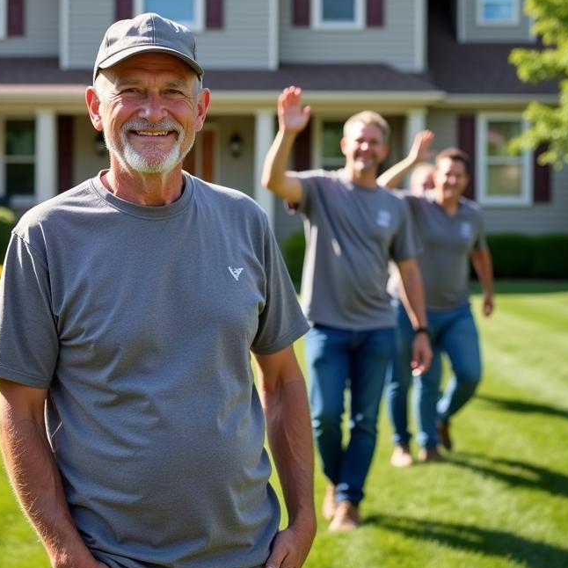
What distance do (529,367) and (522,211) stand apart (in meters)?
10.4

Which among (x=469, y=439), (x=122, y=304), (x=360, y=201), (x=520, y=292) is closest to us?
(x=122, y=304)

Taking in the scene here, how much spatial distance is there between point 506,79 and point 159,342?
18.1 meters

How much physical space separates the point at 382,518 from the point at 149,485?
332cm

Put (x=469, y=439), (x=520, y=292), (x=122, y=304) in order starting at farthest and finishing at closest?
(x=520, y=292)
(x=469, y=439)
(x=122, y=304)

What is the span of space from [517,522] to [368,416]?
1.03m

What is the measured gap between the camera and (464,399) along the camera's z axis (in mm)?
6261

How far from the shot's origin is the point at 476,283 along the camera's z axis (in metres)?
17.0

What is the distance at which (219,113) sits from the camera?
17405 mm

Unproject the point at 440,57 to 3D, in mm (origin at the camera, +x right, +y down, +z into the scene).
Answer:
(3554, -5150, 19515)

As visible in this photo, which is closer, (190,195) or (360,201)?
(190,195)

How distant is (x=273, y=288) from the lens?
7.43 feet

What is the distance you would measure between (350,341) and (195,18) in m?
13.9

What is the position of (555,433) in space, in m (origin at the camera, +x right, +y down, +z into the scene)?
(2.07, 1.13, 6.74)

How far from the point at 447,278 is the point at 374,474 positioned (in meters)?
1.46

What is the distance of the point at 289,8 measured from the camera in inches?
704

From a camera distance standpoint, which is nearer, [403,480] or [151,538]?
[151,538]

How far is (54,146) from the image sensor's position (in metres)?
16.7

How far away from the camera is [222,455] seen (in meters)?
2.04

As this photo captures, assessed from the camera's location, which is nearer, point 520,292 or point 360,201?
point 360,201

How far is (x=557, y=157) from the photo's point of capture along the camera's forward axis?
15613mm

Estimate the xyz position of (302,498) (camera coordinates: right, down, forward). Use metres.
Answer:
(0.05, 0.55, 2.30)

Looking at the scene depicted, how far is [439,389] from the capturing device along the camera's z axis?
6097 mm
